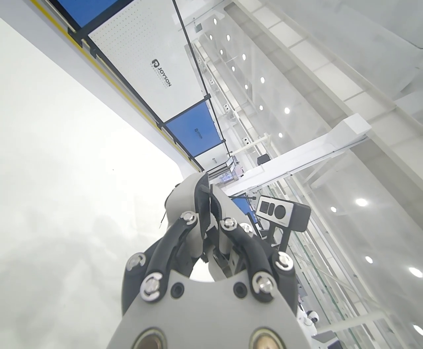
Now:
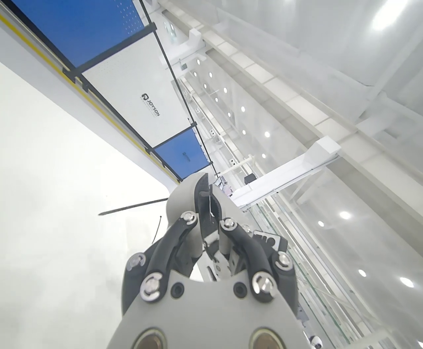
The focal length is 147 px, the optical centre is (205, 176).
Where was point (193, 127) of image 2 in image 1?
[207, 100]
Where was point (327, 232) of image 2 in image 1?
[339, 218]
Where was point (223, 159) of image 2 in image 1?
[236, 137]
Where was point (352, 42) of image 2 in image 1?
out of view
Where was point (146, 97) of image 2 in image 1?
[156, 64]
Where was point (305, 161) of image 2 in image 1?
[327, 142]
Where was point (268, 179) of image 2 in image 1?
[283, 160]
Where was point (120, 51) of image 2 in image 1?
[127, 5]
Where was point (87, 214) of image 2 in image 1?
[93, 188]
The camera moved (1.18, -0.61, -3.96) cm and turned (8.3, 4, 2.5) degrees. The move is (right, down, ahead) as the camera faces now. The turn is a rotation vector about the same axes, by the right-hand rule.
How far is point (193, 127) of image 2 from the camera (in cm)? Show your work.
Same point in image 1: (207, 100)
Lens distortion: small
Corrected for the turn = (207, 100) rotated by (-8.3, -4, -2.5) degrees = (194, 125)
Shift in y = 125 - 127 = -2 px, too small to triangulate
Depth: about 213.9 cm
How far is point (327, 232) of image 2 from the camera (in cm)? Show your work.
Same point in image 1: (339, 218)
Lens distortion: small
Corrected for the turn = (339, 218) rotated by (-8.3, -4, -2.5) degrees = (329, 233)
Shift in x = 329 - 327 = 2 px, too small to triangulate
Depth: about 384.4 cm
